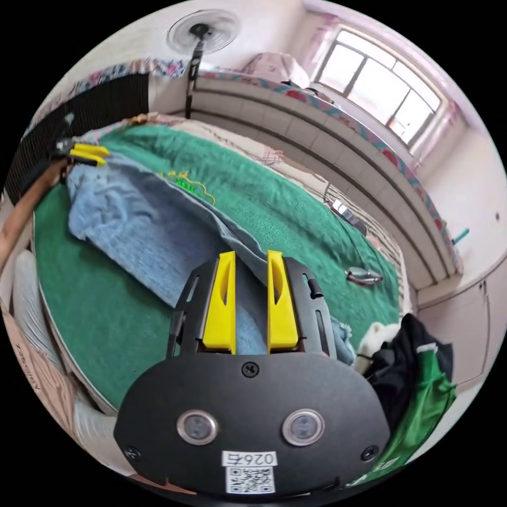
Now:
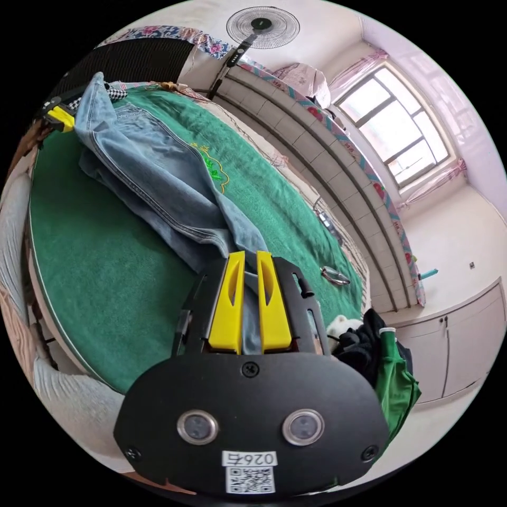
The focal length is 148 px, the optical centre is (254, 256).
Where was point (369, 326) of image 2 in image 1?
[407, 337]
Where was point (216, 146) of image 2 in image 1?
[195, 167]
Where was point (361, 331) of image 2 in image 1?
[397, 345]
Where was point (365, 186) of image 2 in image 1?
[375, 156]
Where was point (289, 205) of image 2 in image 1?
[293, 206]
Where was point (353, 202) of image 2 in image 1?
[366, 177]
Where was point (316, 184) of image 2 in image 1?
[321, 169]
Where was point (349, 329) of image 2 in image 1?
[384, 343]
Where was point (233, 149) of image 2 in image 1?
[215, 163]
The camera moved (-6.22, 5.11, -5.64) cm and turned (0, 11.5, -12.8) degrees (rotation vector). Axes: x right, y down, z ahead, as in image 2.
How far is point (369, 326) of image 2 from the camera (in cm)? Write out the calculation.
Match in image 1: (407, 337)
Lens distortion: too large to triangulate
Depth by eye: about 29.1 cm
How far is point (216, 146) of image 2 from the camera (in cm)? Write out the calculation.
Match in image 1: (195, 167)
Lens distortion: too large to triangulate
Depth by eye: about 41.1 cm
